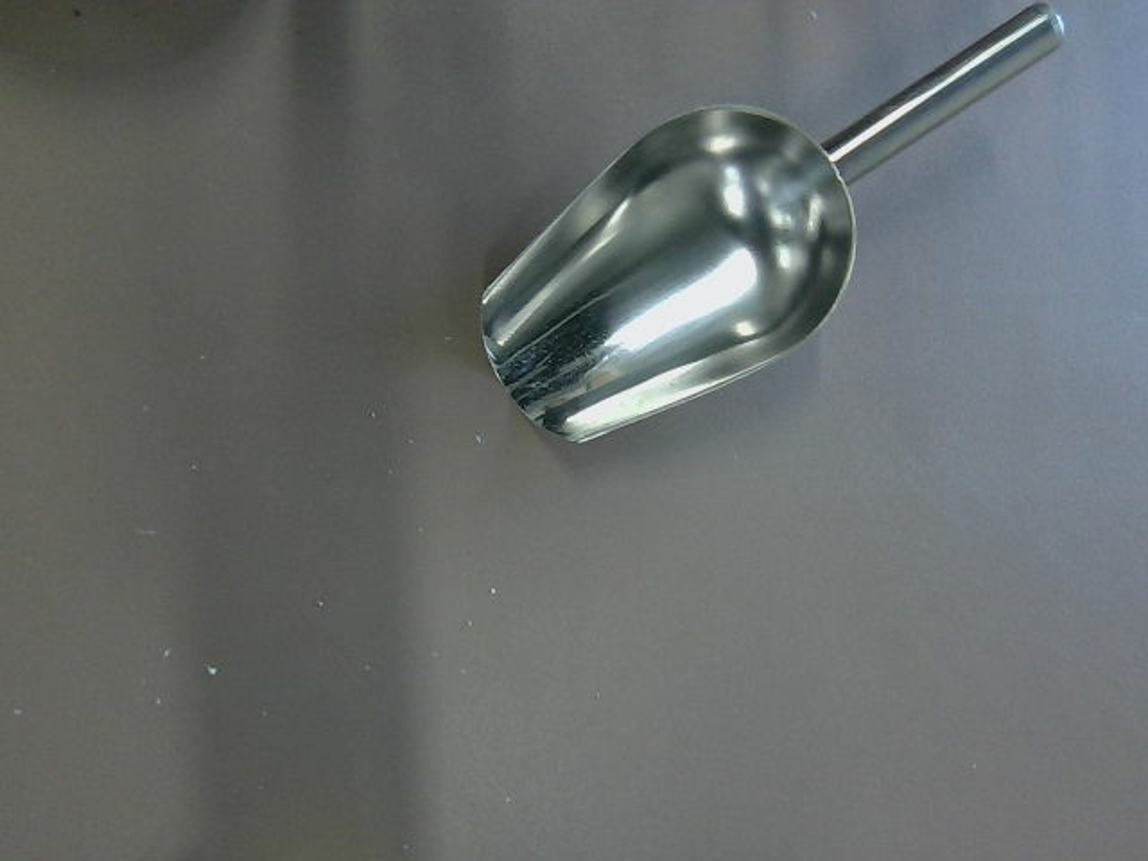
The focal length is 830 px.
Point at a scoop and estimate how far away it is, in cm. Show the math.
Location: (673, 268)
Opposite edges: (715, 106), (843, 288)
Apparent size = √((843 - 715)² + (288 - 106)²) = 223 px
Real size ≈ 8.1 cm
Distance = focal length · real size / apparent size = 830 · 8.1 / 223 = 30.1 cm
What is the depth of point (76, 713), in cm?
33.5
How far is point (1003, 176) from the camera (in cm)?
35.0
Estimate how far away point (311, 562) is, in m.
0.34
